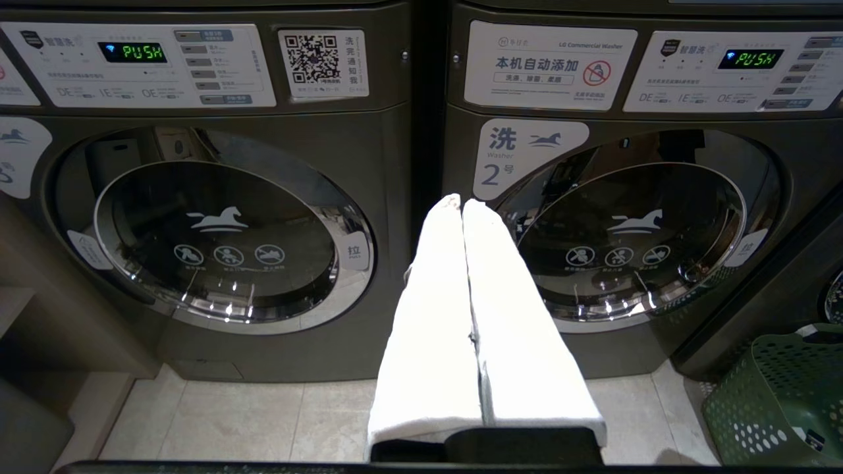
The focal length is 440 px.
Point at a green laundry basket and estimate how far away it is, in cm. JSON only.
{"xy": [774, 405], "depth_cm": 92.5}
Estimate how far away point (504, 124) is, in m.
0.591
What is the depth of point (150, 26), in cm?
47.4
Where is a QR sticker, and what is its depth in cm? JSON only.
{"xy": [323, 53], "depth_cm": 51.8}
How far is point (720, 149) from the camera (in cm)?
63.1
